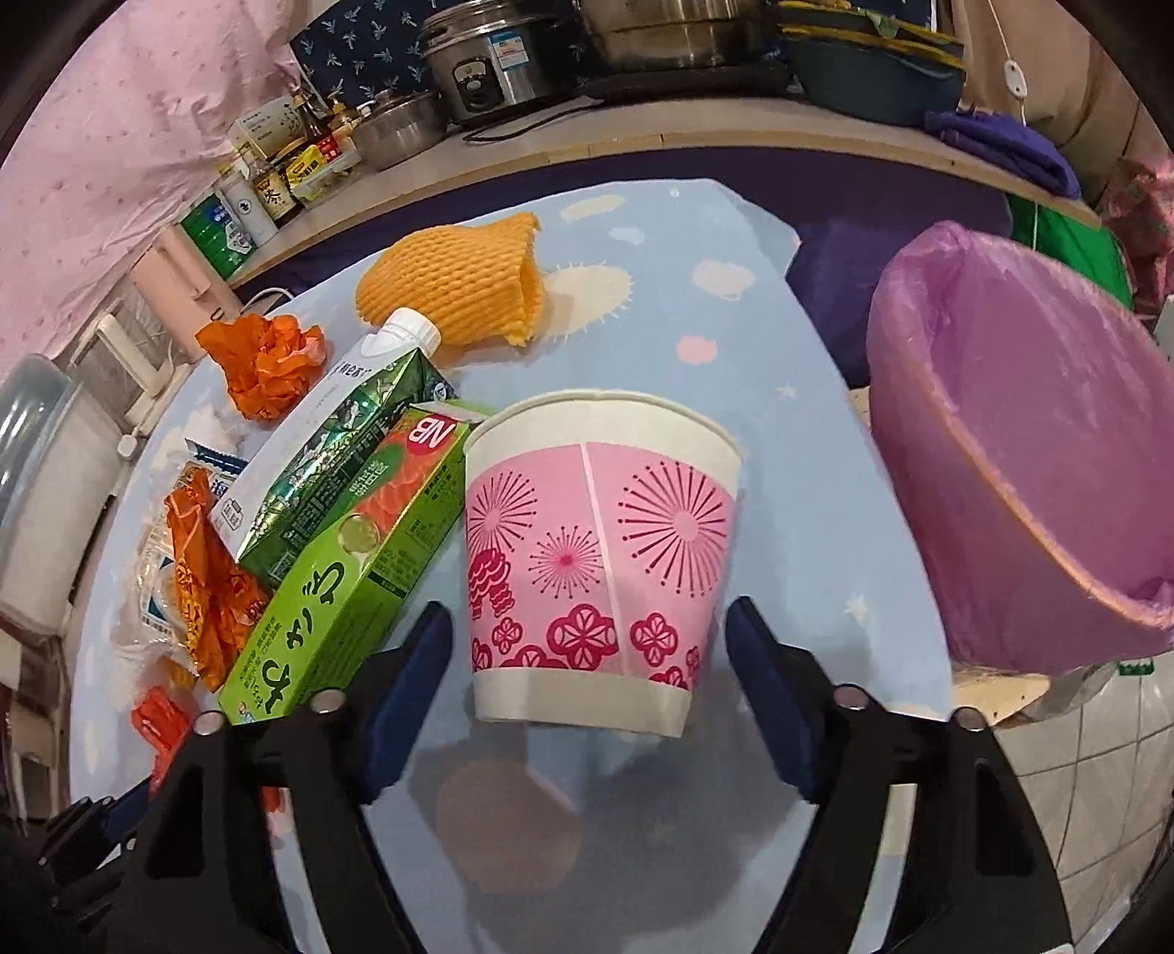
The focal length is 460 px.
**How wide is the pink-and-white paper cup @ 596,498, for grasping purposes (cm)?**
Roughly 7.2 cm.

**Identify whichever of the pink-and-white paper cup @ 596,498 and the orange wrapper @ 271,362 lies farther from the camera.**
That would be the orange wrapper.

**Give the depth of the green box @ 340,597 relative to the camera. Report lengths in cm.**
Somewhere near 12.9 cm.

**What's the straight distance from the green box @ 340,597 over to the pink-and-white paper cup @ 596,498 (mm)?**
~91 mm

